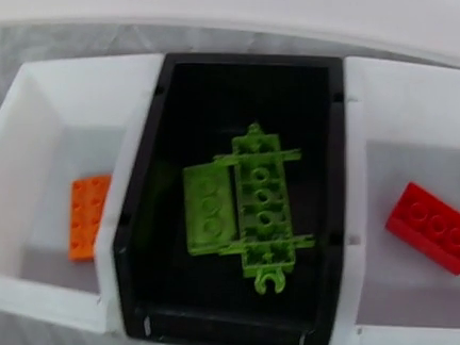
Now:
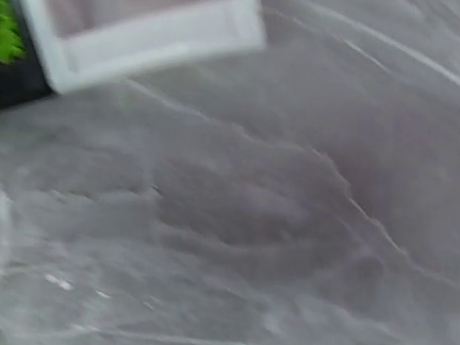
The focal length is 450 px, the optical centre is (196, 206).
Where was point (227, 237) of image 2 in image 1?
out of view
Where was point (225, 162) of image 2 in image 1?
out of view
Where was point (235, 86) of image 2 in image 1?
out of view
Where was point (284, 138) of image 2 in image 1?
out of view
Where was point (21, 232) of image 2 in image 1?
out of view
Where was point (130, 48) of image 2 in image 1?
out of view
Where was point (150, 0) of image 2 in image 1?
[410, 259]
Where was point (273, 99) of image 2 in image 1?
out of view
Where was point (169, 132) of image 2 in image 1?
out of view
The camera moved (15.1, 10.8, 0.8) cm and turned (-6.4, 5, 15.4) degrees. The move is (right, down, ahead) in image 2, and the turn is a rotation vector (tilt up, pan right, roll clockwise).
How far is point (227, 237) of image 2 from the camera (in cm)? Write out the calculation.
Same point in image 1: out of view, so can't triangulate
Estimated depth ≈ 22.5 cm
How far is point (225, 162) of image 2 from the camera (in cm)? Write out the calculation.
Same point in image 1: out of view, so can't triangulate
Estimated depth ≈ 23.7 cm
